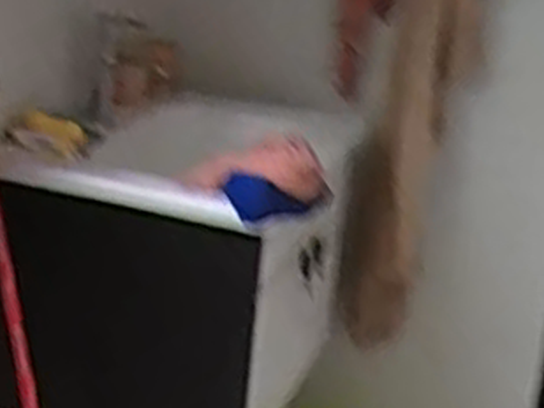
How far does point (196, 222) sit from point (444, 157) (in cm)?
66.3

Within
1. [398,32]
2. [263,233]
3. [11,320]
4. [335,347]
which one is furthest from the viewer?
[335,347]

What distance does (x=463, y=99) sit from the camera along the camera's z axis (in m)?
1.90

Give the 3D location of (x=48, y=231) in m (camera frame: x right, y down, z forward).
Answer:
(-0.329, 0.041, 1.505)

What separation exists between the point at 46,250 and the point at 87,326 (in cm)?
14.9

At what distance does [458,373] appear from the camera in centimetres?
206.1

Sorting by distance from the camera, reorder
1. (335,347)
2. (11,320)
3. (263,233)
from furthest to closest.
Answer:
(335,347) → (11,320) → (263,233)

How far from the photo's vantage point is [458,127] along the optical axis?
1921 millimetres

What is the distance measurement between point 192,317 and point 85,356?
18.2 centimetres

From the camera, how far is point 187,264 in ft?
5.11

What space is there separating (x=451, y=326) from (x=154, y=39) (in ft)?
2.60

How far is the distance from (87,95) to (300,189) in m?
0.55

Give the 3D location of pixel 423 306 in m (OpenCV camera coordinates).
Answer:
(0.288, 0.195, 2.029)

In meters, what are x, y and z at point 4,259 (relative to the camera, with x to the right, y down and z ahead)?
(-0.397, 0.083, 1.513)

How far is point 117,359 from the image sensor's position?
1638 mm

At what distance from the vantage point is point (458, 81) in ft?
6.20

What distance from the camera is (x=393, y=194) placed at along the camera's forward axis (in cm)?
197.4

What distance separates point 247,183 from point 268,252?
10.1 cm

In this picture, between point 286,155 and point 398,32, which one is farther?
point 398,32

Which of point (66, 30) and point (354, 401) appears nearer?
point (66, 30)

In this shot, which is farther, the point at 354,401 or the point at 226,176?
the point at 354,401

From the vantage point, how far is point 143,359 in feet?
5.41

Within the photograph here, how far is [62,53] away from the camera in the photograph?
1703mm
